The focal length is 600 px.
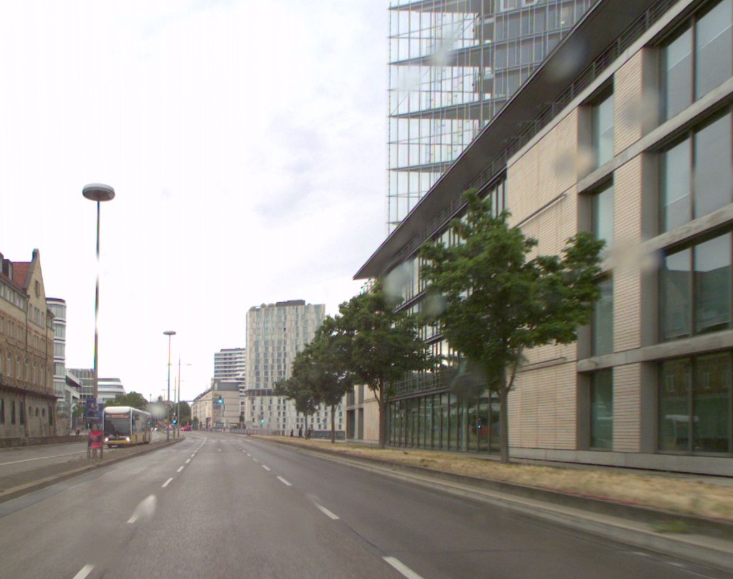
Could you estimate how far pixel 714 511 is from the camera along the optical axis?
8.47m

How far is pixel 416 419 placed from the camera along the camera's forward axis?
47.2 metres

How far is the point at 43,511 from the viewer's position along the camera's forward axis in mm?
9581

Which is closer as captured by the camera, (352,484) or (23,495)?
(23,495)

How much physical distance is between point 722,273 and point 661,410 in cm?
462

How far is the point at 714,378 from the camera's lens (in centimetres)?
2443

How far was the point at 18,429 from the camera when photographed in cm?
5359

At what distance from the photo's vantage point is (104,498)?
476 inches

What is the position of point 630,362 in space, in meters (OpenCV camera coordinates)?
(9.03, 2.82, 24.68)

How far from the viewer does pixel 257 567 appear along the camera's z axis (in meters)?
6.03

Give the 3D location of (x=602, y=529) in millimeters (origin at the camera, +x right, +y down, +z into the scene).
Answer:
(3113, 3253, 8773)

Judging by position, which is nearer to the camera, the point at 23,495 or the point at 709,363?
the point at 23,495

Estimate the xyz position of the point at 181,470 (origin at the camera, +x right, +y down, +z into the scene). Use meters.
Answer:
(-7.14, 6.79, 21.93)

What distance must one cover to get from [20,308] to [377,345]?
4411 centimetres

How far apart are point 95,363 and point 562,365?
67.2ft

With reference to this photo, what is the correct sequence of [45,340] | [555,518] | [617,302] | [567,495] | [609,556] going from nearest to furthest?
[609,556]
[555,518]
[567,495]
[617,302]
[45,340]

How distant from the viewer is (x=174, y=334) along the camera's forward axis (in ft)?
212

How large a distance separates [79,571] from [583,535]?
696cm

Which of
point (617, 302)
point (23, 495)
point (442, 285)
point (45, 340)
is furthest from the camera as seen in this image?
point (45, 340)

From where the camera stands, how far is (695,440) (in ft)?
71.9

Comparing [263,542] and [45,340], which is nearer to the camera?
[263,542]

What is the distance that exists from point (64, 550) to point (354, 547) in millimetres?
3706

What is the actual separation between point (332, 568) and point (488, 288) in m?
15.0
